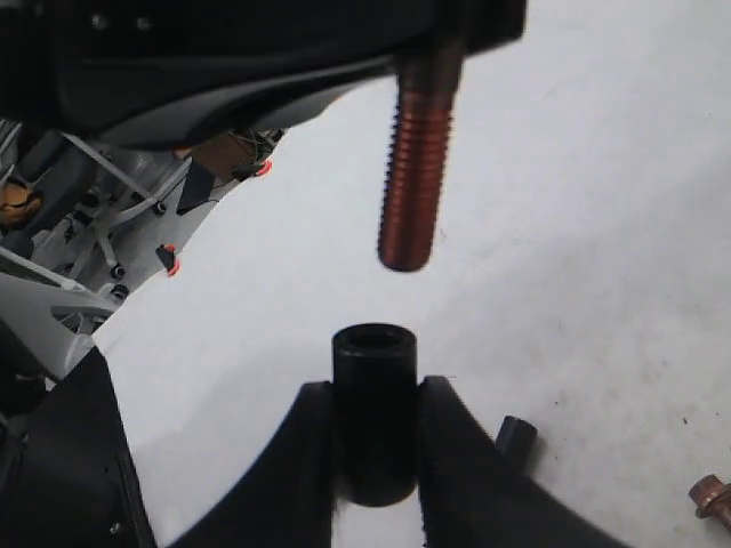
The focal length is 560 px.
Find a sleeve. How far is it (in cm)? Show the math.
Location: (374, 377)
Edge pixels: (375, 323), (375, 506)
Size in pixels = 506 - 323 = 183 px
Real size ≈ 3.6 cm
Distance = focal length · real size / size in pixels = 560 · 3.6 / 183 = 11.0 cm
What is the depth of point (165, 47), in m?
0.10
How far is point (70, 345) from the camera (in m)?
0.94
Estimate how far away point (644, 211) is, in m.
0.32
